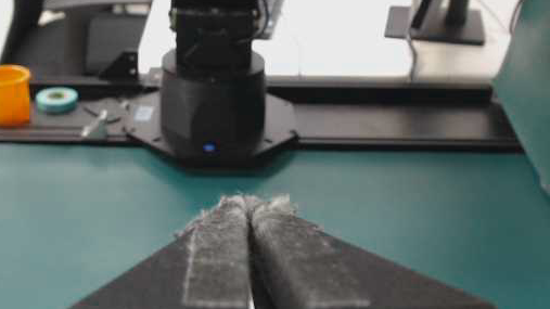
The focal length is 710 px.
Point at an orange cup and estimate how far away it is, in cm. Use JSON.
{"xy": [5, 93], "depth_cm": 86.8}
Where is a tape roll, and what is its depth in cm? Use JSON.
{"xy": [56, 99], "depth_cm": 94.1}
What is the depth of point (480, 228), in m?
0.712
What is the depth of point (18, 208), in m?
0.727
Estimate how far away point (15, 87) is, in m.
0.870
